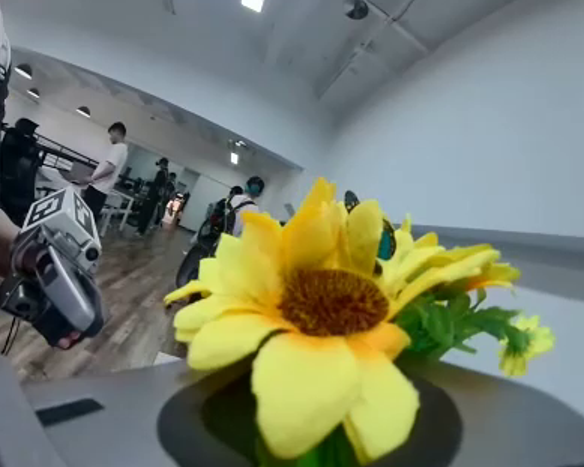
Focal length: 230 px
the spot at pixel [147, 80] depth from viewpoint	7.3 ft
the spot at pixel [162, 325] depth	6.4 ft
farther of the spot at pixel [264, 171] and the spot at pixel [147, 289]	the spot at pixel [264, 171]
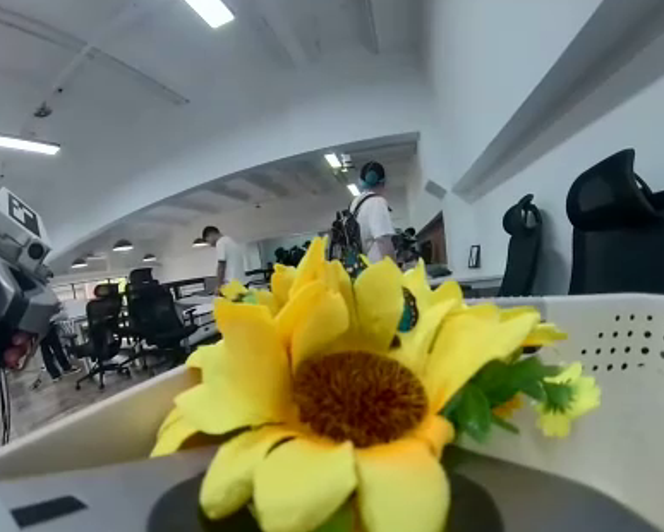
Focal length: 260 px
the spot at pixel [357, 115] depth from viewpoint	8.0 ft
the spot at pixel [474, 181] depth	5.9 ft
farther of the spot at pixel [206, 249] and the spot at pixel [477, 215]	the spot at pixel [206, 249]
